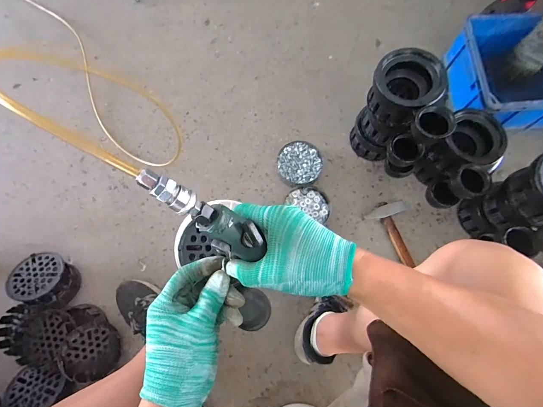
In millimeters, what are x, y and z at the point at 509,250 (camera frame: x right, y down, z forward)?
(276, 56, 348)

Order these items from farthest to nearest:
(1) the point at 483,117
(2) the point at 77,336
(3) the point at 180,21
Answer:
(3) the point at 180,21, (1) the point at 483,117, (2) the point at 77,336

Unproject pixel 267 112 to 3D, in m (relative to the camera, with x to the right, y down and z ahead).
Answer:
(-0.016, -0.281, 0.916)

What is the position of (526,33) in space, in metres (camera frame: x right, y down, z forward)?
(0.672, -0.447, 0.821)

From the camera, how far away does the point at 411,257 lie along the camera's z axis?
767 mm

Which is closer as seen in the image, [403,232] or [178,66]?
[403,232]

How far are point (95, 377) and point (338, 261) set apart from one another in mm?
740

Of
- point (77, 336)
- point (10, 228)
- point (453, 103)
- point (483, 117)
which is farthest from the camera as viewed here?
point (453, 103)

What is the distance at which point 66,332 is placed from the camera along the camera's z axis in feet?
2.222

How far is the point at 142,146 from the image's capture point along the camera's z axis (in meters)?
0.880

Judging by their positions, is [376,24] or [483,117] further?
[376,24]

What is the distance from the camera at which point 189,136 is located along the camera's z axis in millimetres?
884

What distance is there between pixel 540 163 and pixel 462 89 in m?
0.383

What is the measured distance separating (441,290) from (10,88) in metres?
1.270

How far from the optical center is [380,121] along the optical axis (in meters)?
0.708

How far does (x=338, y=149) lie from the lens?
2.885 ft

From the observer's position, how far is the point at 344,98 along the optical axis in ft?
3.073

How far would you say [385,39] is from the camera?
96.2 centimetres

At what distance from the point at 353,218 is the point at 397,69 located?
375 mm

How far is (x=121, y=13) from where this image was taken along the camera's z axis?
40.01 inches

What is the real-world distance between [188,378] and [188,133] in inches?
29.82

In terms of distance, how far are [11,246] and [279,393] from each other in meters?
0.836

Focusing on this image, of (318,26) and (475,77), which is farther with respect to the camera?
(318,26)
